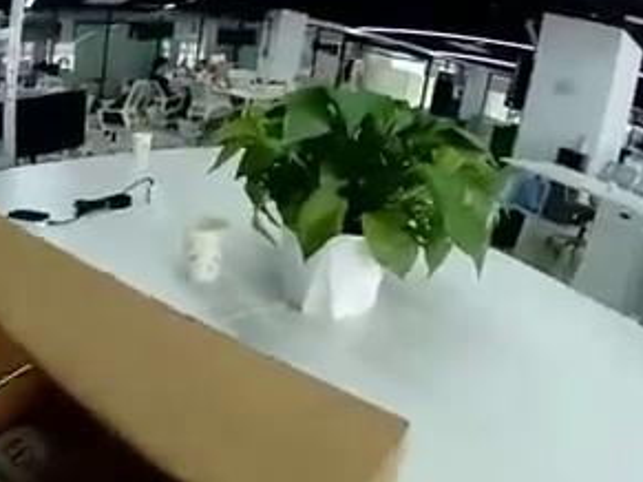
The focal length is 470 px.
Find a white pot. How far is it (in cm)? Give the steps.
Position in the image: (334, 284)
Edge pixels: (284, 274), (381, 280)
Apparent size = sqrt((381 - 284)^2 + (280 - 274)^2) = 97 px
Real size ≈ 13.2 cm
Depth = focal length * real size / apparent size = 470 * 13.2 / 97 = 64.0 cm
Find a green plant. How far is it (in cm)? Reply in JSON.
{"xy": [343, 160], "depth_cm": 50.5}
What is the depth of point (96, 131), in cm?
425.0
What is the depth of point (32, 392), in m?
0.300
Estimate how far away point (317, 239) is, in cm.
45.5
